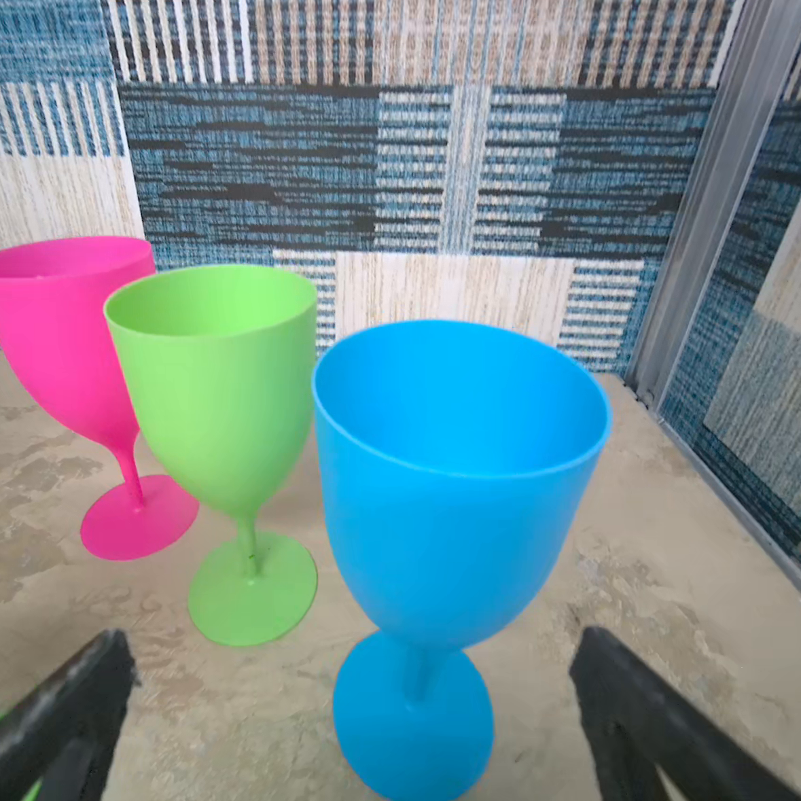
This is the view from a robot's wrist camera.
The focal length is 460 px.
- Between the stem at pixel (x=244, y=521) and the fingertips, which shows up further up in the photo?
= the stem at pixel (x=244, y=521)
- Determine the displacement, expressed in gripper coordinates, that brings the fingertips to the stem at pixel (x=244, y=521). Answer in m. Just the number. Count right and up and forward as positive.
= -0.053, -0.070, 0.122
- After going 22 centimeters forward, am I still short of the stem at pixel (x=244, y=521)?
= no
